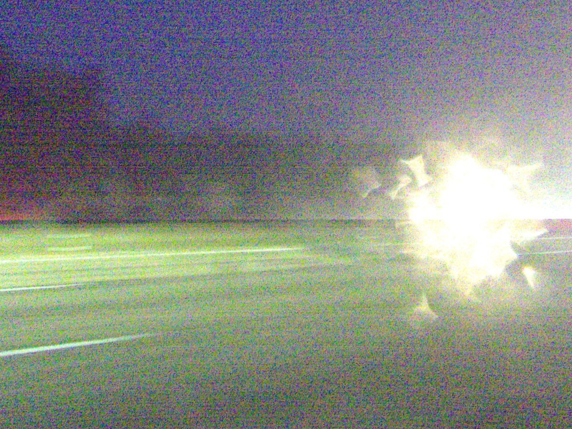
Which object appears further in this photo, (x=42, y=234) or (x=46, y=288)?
(x=42, y=234)

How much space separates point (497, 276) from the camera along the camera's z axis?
10.1m

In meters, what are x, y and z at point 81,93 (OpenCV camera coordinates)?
(-19.12, -10.89, 44.73)

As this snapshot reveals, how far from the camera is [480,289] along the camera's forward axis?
28.7ft

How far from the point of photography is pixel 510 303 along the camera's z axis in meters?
7.67

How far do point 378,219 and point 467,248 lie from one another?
4.47 metres

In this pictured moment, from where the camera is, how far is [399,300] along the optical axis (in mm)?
7495

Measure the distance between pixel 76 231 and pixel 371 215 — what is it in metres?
13.5

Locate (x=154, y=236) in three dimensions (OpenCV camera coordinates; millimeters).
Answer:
(-3859, 618, 14233)

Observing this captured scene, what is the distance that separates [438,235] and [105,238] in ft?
43.6

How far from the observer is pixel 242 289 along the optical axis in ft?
26.6

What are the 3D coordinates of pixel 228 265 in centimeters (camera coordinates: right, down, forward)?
(-129, 108, 1090)

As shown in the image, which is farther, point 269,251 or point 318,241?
point 318,241

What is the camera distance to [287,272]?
10.1m

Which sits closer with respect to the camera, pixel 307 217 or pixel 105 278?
pixel 105 278

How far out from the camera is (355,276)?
9903 millimetres

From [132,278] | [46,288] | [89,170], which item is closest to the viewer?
[46,288]

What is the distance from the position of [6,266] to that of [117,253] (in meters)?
2.92

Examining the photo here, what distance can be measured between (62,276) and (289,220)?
9130mm

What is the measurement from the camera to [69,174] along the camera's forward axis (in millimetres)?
46379

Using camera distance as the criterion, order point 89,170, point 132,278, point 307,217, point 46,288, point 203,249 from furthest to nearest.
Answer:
point 89,170 > point 307,217 > point 203,249 > point 132,278 > point 46,288

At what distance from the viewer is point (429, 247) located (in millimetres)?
15316

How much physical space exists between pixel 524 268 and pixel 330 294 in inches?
229
